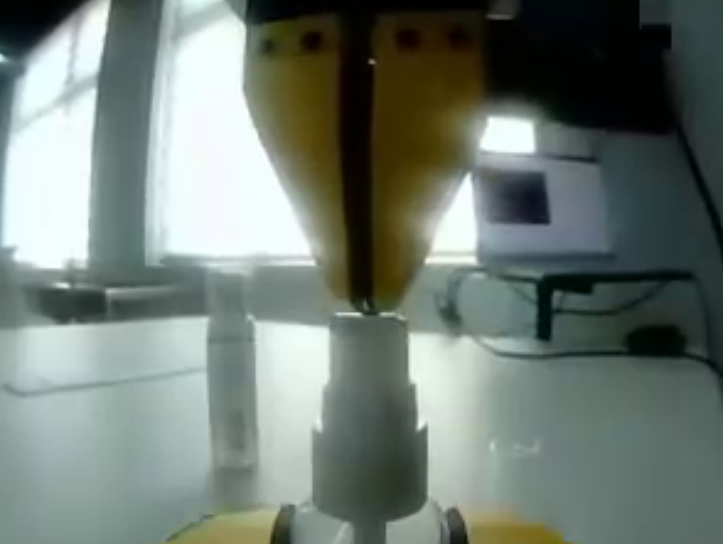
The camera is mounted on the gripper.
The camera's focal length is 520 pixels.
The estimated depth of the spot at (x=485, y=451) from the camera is 33 centimetres.
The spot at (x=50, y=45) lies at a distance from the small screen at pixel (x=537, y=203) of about 374 centimetres.
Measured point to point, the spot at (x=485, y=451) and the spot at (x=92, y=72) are 325 centimetres apart.
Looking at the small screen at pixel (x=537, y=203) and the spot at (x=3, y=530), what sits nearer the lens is the spot at (x=3, y=530).
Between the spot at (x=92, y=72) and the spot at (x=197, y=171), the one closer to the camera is the spot at (x=197, y=171).
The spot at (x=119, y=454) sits 31 centimetres from the camera.
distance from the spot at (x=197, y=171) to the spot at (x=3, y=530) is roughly 210 centimetres
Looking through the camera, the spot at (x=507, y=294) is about 98 centimetres away.
